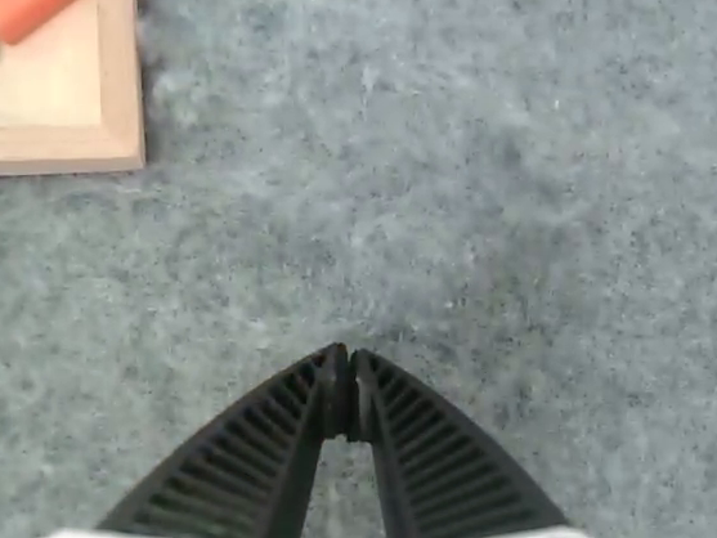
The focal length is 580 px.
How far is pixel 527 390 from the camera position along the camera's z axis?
164mm

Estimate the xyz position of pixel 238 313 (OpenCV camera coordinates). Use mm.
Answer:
(-31, 12, 154)

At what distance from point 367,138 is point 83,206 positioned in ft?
0.262

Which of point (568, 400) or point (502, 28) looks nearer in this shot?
point (568, 400)

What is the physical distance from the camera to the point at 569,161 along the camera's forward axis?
0.618ft

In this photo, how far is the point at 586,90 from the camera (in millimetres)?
198

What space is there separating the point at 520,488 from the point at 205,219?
0.108 m

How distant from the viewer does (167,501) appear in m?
0.087

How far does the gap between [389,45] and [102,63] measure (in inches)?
3.31

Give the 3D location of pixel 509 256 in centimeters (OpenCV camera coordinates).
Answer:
(4.6, -0.4, 17.4)

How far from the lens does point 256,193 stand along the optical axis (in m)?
0.164

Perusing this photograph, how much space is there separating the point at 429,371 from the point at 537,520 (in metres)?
0.079

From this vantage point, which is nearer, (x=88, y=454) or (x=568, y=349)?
(x=88, y=454)

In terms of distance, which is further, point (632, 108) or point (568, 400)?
point (632, 108)

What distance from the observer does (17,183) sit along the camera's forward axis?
152mm

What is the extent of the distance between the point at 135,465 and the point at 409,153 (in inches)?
4.42

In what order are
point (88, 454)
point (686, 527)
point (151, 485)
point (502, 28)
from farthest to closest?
1. point (502, 28)
2. point (686, 527)
3. point (88, 454)
4. point (151, 485)

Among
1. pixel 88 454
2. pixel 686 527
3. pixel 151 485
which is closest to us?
pixel 151 485

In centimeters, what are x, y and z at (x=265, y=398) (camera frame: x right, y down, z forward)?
(-1.7, 2.4, 11.0)

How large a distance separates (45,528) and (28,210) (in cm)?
7.6

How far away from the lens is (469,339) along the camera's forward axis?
0.541ft

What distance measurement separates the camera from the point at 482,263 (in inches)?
6.77

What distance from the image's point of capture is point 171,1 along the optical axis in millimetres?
175
